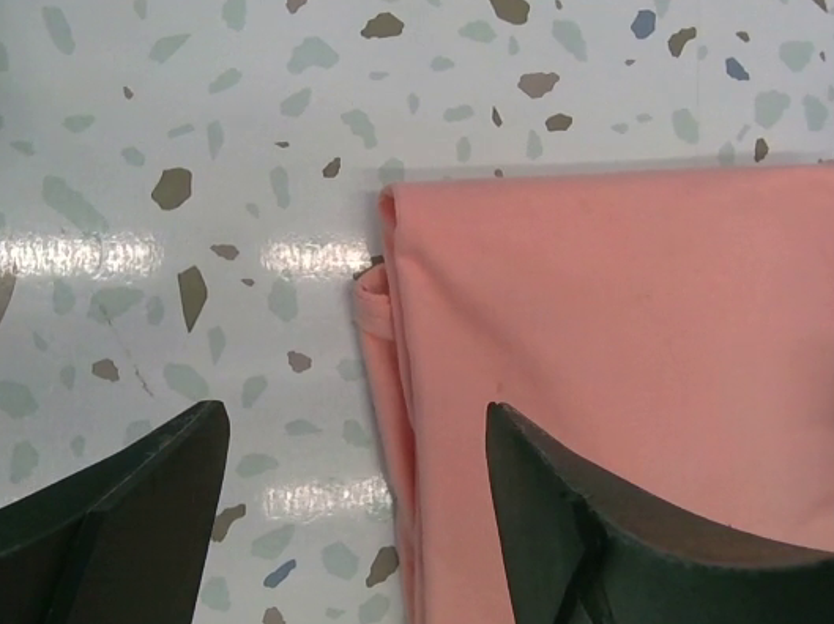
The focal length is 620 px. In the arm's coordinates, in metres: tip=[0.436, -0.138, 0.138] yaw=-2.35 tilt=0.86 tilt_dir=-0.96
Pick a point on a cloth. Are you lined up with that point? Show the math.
Cloth: at (670, 315)
Going straight down, the gripper lands at: (309, 369)
Gap right in the image ≈ 0.158 m
Gap up in the image ≈ 0.024 m
Image right, in the arm's axes = (cos(yaw), sin(yaw)) = (cos(-2.35), sin(-2.35)) = (-0.703, -0.711)
Image up, in the arm's axes = (-sin(yaw), cos(yaw)) = (0.711, -0.703)
Move = gap right × image right + gap up × image up = 0.158 × (-0.703, -0.711) + 0.024 × (0.711, -0.703) = (-0.094, -0.129) m
Goal = tip + move = (0.436, -0.138) + (-0.094, -0.129) = (0.342, -0.267) m
Distance to move = √((-0.094)² + (-0.129)²) = 0.160 m
Lined up (within 0.02 m)? 0.160 ≥ 0.02, so no
